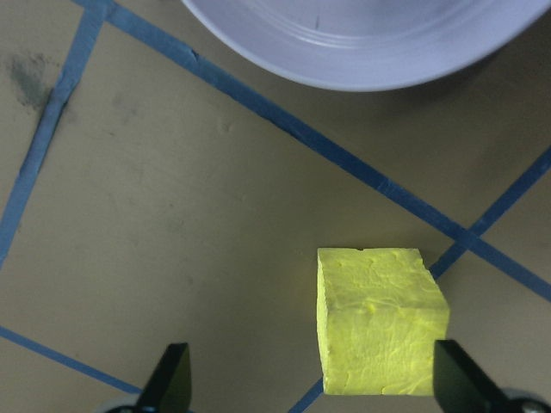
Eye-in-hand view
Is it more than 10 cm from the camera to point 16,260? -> Yep.
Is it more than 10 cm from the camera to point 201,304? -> Yep.
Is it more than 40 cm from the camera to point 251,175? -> Nope.
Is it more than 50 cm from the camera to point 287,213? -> Nope.
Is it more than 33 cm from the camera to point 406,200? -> Nope.
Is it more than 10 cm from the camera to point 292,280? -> Yep.
